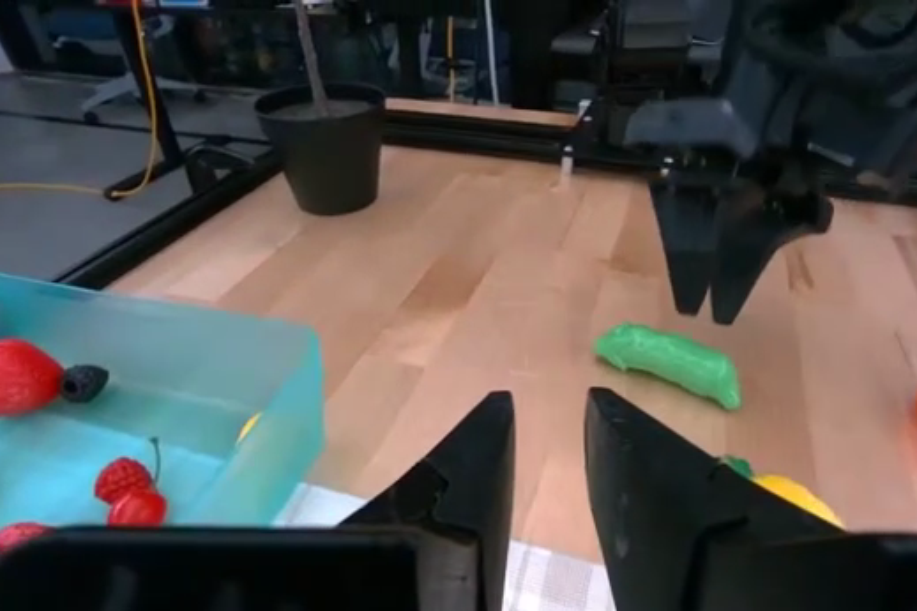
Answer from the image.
Can you see if the cherry at column 136, row 511 is left of the fingertips? Yes or no?
yes

Can you see if the red strawberry at column 11, row 373 is left of the fingertips? Yes or no?
yes

How much farther forward along the tool axis is the red strawberry at column 11, row 373 than the fingertips?
195mm

If the hand keeps moving straight where it points, how far until the fingertips are level with the cherry at column 136, row 511?
118mm

